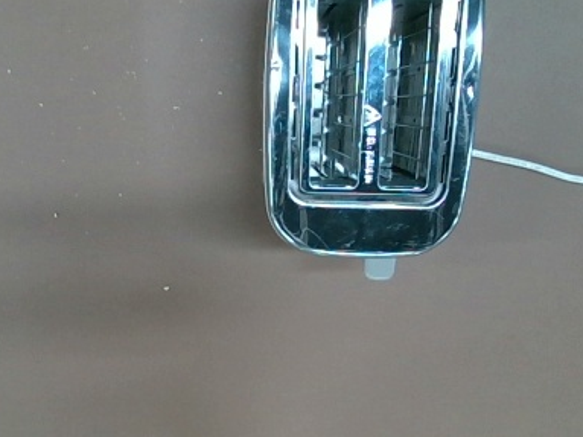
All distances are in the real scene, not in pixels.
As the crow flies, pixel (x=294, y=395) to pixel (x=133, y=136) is 33.7 centimeters.
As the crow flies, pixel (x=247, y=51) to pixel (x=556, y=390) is 50.2 centimeters.
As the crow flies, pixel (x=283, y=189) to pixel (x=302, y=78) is 8.0 centimeters.
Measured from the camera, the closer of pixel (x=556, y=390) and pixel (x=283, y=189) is pixel (x=283, y=189).
